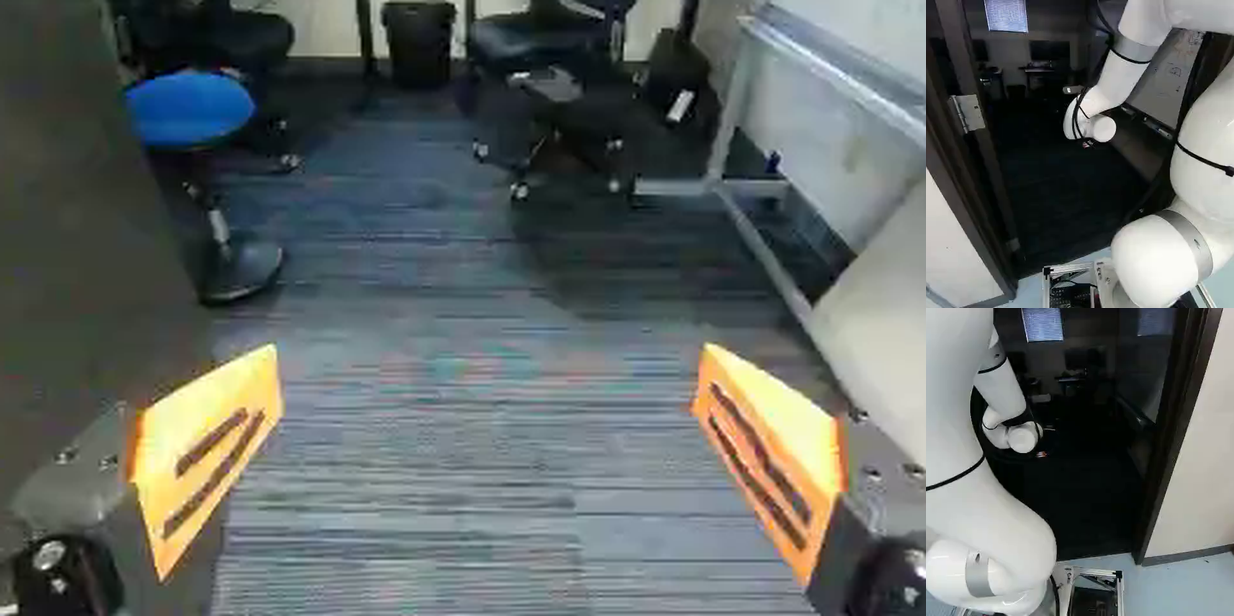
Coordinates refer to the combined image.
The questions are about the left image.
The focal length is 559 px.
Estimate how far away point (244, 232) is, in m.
1.71
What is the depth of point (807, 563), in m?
0.12
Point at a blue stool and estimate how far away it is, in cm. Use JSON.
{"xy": [191, 108], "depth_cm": 128.4}
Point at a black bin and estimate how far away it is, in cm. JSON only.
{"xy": [420, 38], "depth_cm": 285.8}
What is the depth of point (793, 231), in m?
1.90
